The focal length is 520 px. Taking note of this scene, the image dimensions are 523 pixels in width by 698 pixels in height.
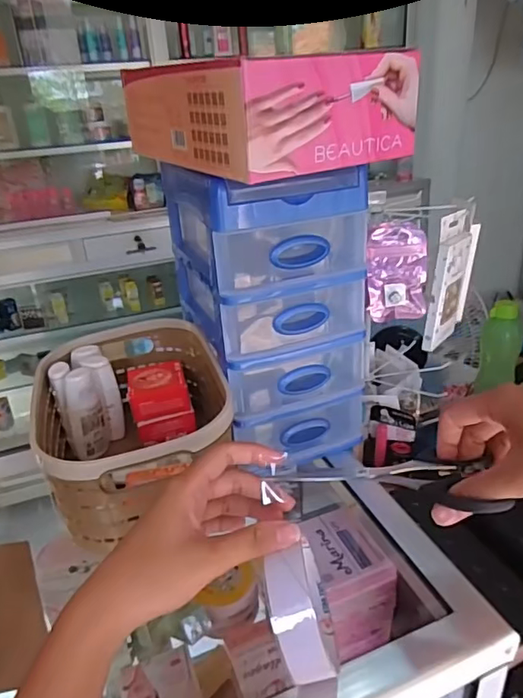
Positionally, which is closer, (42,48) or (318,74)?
(318,74)

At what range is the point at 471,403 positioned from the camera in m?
0.326

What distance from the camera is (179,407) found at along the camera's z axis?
1.696 feet

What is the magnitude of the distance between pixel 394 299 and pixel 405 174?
1.576 metres

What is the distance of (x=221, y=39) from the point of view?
170.6 centimetres

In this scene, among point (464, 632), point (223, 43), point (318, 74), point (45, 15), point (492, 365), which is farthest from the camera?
point (223, 43)

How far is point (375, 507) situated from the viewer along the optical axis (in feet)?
1.447

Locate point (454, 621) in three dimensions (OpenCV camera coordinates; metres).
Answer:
(0.129, 0.182, 0.348)

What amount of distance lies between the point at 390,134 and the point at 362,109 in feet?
0.100

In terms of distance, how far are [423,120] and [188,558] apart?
2251 millimetres

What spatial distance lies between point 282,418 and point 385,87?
0.275m

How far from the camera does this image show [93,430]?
1.654 feet

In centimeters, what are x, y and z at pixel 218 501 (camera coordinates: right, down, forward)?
(-3.0, 10.5, 35.9)

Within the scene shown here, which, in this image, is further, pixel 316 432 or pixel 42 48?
pixel 42 48

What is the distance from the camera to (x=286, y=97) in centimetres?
30.6

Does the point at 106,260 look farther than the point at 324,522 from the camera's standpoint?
Yes

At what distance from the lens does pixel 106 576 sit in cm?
27.7

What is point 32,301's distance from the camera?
1.658 meters

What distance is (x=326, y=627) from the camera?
13.42 inches

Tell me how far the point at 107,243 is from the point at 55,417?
4.041 feet

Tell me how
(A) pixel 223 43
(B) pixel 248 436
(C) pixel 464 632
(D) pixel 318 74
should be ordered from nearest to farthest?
1. (D) pixel 318 74
2. (C) pixel 464 632
3. (B) pixel 248 436
4. (A) pixel 223 43

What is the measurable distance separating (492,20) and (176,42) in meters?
1.337

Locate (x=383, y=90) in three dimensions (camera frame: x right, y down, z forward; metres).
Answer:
(0.080, -0.169, 0.341)
